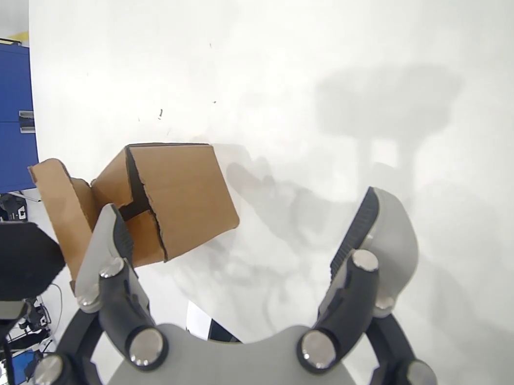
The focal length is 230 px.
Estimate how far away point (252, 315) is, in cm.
22.5
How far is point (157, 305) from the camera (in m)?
0.329
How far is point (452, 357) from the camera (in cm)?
13.4
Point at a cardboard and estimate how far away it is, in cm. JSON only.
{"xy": [169, 192], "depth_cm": 16.5}
